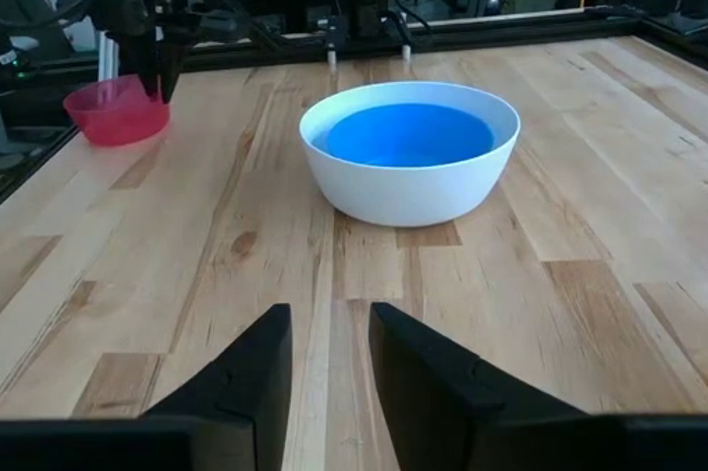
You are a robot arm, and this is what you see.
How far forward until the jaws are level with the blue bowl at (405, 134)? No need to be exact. About 12 in.
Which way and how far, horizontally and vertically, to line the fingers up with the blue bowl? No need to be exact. Right 3 in, then up 0 in.
